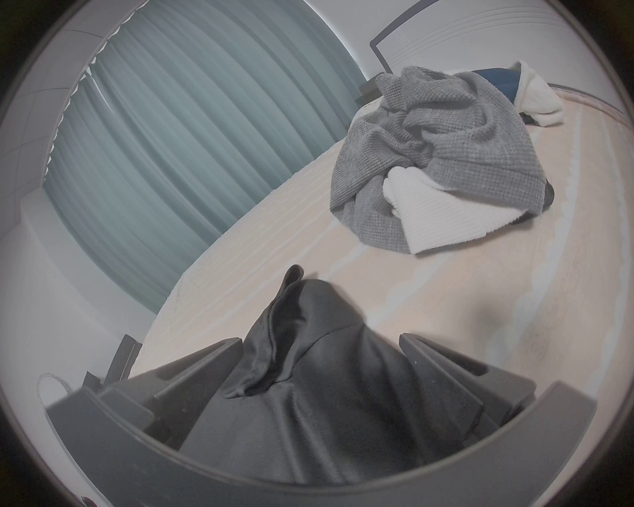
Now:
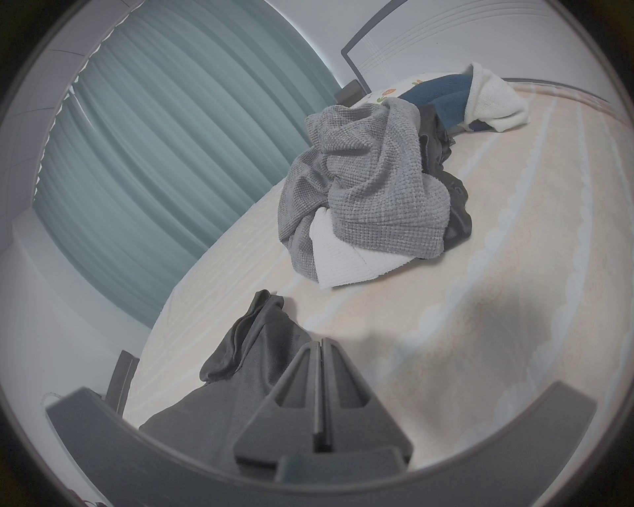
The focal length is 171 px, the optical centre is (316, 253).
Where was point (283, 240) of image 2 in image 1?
[337, 207]
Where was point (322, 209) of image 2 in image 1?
[398, 168]
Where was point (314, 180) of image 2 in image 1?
[389, 136]
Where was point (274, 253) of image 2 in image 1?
[318, 225]
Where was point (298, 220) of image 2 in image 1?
[365, 180]
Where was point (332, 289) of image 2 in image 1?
[417, 256]
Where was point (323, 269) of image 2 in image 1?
[417, 227]
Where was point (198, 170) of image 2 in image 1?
[217, 154]
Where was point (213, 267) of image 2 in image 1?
[231, 250]
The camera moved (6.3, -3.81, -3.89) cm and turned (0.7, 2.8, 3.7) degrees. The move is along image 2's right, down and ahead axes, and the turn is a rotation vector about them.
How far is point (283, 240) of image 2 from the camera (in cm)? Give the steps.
Match in image 1: (337, 207)
Lens distortion: small
Corrected for the turn = (337, 207) rotated by (-0.7, -2.8, -3.7) degrees = (326, 208)
Shift in x = 326 - 283 = 43 px
Pixels from centre = 326 - 316 = 10 px
Depth = (focal length * move right - pixels from centre * move ahead) / shift = (171 * 6.3 - 10 * (-3.89)) / 43 = (1077.3 - (-38.9)) / 43 = 1116.2 / 43 = 26.0 cm
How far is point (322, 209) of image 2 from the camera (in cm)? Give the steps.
Match in image 1: (398, 168)
Lens distortion: too large to triangulate
Depth by eye ~ 19.2 cm
